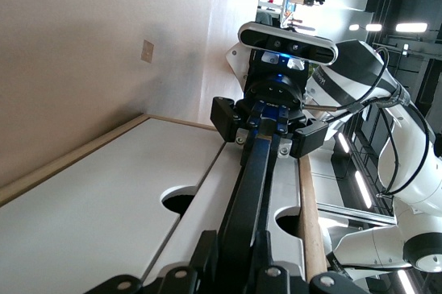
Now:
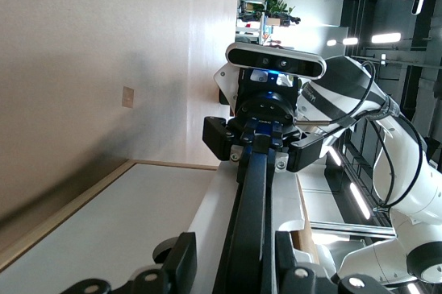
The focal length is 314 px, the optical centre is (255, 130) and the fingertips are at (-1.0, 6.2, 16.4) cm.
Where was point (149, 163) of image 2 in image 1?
[162, 119]
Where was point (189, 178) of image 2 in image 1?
[200, 136]
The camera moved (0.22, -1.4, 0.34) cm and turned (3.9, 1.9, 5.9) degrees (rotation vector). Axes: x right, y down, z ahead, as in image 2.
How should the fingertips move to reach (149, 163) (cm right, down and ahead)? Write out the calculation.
In image 1: (162, 119)
Lens distortion: small
Without the rotation = (162, 119) rotated by (-3.9, -1.9, -5.9) degrees = (151, 151)
Shift in y = 151 - 163 = -12 px
Pixels from centre = 151 - 130 = 21 px
Depth = (focal length · move down - pixels from centre · move ahead) / shift = (314 · (-1.4) - 21 · 0.34) / (-12) = (-439.6 - 7.14) / (-12) = -446.74 / (-12) = 37.2 cm
Right of the camera = (x - centre x) · depth / focal length = (149 - 255) · 37.2 / 314 = -12.6 cm
Down from the camera = (y - centre y) · depth / focal length = (163 - 130) · 37.2 / 314 = 3.9 cm
Offset = (right, down, depth) - fingertips = (-12.6, 3.9, 37.2) - (-1.0, 6.2, 16.4) = (-11.6, -2.3, 20.8) cm
Is that point where the fingertips would close? no
